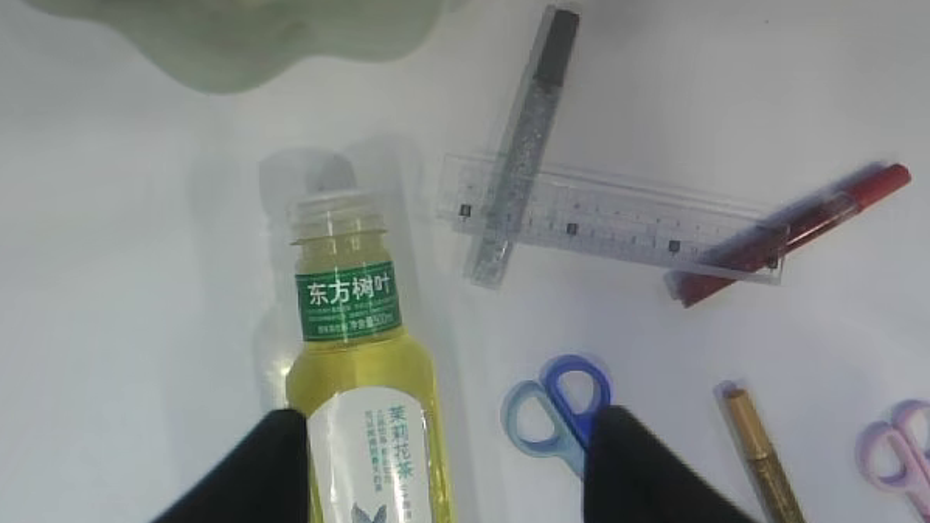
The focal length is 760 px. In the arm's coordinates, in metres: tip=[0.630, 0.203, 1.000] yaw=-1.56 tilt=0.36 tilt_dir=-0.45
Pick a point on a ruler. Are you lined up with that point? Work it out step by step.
Ruler: pixel (614, 216)
Going straight down, the gripper lands at: (366, 318)
Error right in the picture ≈ 0.120 m
Error up in the picture ≈ 0.042 m
Picture right, in the arm's axes = (cos(yaw), sin(yaw)) = (cos(-1.56), sin(-1.56)) = (0.011, -1.000)
Picture up, in the arm's axes = (-sin(yaw), cos(yaw)) = (1.000, 0.011)
Move = error right · picture right + error up · picture up = 0.120 · (0.011, -1.000) + 0.042 · (1.000, 0.011) = (0.043, -0.120) m
Goal = tip + move = (0.630, 0.203) + (0.043, -0.120) = (0.673, 0.083) m
Distance to move = √(0.043² + (-0.120)²) = 0.127 m
Lined up (within 0.02 m)? 0.127 ≥ 0.02, so no
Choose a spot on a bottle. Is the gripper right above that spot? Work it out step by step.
Bottle: pixel (362, 379)
Going straight down, the gripper lands at: (366, 318)
Error right in the picture ≈ -0.001 m
Error up in the picture ≈ -0.022 m
Picture right, in the arm's axes = (cos(yaw), sin(yaw)) = (cos(-1.56), sin(-1.56)) = (0.011, -1.000)
Picture up, in the arm's axes = (-sin(yaw), cos(yaw)) = (1.000, 0.011)
Move = error right · picture right + error up · picture up = -0.001 · (0.011, -1.000) + (-0.022) · (1.000, 0.011) = (-0.022, 0.001) m
Goal = tip + move = (0.630, 0.203) + (-0.022, 0.001) = (0.608, 0.204) m
Distance to move = √((-0.022)² + 0.001²) = 0.022 m
Lined up (within 0.02 m)? 0.022 ≥ 0.02, so no
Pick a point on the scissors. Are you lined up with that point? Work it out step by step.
Scissors: pixel (573, 426)
Going straight down, the gripper lands at: (366, 318)
Error right in the picture ≈ 0.101 m
Error up in the picture ≈ -0.057 m
Picture right, in the arm's axes = (cos(yaw), sin(yaw)) = (cos(-1.56), sin(-1.56)) = (0.011, -1.000)
Picture up, in the arm's axes = (-sin(yaw), cos(yaw)) = (1.000, 0.011)
Move = error right · picture right + error up · picture up = 0.101 · (0.011, -1.000) + (-0.057) · (1.000, 0.011) = (-0.056, -0.102) m
Goal = tip + move = (0.630, 0.203) + (-0.056, -0.102) = (0.574, 0.101) m
Distance to move = √((-0.056)² + (-0.102)²) = 0.116 m
Lined up (within 0.02 m)? 0.116 ≥ 0.02, so no
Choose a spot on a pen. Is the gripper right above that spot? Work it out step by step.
Pen: pixel (763, 460)
Going straight down, the gripper lands at: (366, 318)
Error right in the picture ≈ 0.194 m
Error up in the picture ≈ -0.074 m
Picture right, in the arm's axes = (cos(yaw), sin(yaw)) = (cos(-1.56), sin(-1.56)) = (0.011, -1.000)
Picture up, in the arm's axes = (-sin(yaw), cos(yaw)) = (1.000, 0.011)
Move = error right · picture right + error up · picture up = 0.194 · (0.011, -1.000) + (-0.074) · (1.000, 0.011) = (-0.072, -0.195) m
Goal = tip + move = (0.630, 0.203) + (-0.072, -0.195) = (0.558, 0.008) m
Distance to move = √((-0.072)² + (-0.195)²) = 0.208 m
Lined up (within 0.02 m)? 0.208 ≥ 0.02, so no
